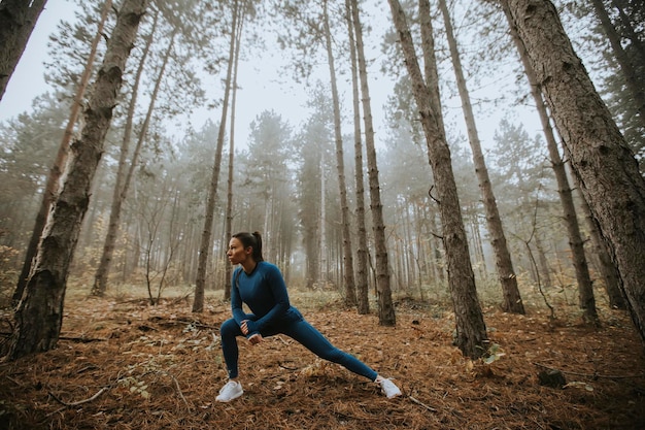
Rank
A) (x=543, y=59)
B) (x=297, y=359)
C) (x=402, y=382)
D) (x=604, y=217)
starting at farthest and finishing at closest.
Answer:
1. (x=297, y=359)
2. (x=402, y=382)
3. (x=543, y=59)
4. (x=604, y=217)

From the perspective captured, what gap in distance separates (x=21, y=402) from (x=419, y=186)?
18.6 meters

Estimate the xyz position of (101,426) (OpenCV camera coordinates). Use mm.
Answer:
(-1717, 1641, 1953)

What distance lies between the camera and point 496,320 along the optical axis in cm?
579

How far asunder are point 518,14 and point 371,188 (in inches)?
155

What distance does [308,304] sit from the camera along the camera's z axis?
939cm

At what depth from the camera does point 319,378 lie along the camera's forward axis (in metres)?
2.85

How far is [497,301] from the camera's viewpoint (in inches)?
324

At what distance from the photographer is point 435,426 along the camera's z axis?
1.97 meters

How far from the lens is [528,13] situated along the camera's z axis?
2.38 metres

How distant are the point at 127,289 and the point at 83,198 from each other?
1119cm

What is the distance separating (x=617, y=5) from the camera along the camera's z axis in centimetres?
841

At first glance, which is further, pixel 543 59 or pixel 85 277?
pixel 85 277

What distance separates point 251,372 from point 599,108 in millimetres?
4285

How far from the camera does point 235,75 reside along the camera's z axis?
31.7 ft

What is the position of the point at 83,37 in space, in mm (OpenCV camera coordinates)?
(-7606, -5651, 8016)

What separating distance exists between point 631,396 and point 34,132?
2724 centimetres

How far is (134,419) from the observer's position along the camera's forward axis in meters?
2.08

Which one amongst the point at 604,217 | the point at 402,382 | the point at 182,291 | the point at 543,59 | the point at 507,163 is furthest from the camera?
the point at 507,163

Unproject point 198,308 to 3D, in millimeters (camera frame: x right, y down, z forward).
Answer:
(-3303, 2495, 6688)

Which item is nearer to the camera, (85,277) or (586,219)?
(586,219)

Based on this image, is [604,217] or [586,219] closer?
[604,217]

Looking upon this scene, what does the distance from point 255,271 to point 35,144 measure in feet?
72.0
